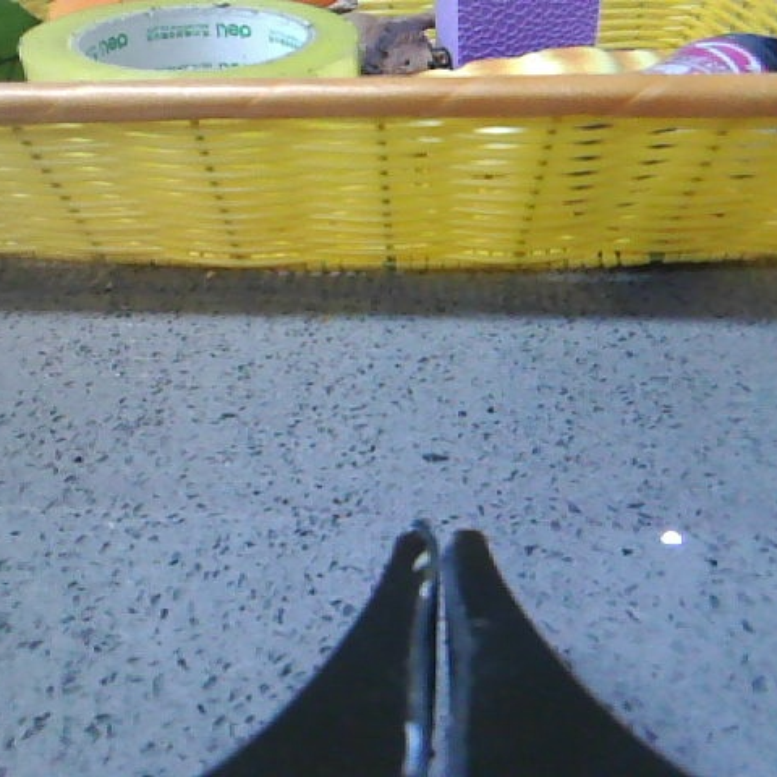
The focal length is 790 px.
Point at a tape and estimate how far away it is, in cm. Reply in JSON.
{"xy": [191, 39], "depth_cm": 30.8}
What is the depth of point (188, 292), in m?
0.248
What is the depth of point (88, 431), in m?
0.198
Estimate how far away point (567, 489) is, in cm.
18.3
